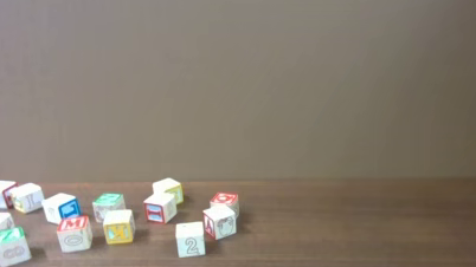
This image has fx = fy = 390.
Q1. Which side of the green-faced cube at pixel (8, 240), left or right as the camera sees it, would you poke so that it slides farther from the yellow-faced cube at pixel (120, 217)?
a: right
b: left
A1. a

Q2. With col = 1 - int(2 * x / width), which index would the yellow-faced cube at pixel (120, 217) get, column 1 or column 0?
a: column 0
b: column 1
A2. b

